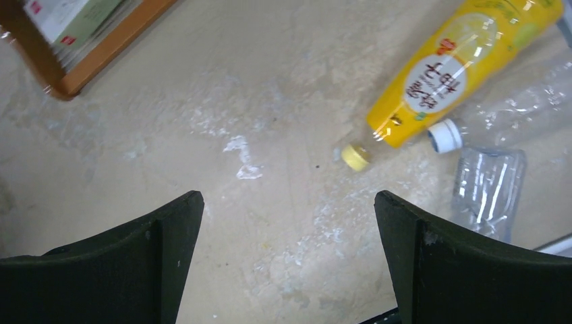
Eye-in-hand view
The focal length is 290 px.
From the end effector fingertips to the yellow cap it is 172 millimeters.
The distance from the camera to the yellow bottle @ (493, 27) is 232 millimeters.
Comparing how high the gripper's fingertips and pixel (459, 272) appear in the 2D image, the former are higher.
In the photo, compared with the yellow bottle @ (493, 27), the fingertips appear lower.
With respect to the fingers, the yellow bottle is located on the right.
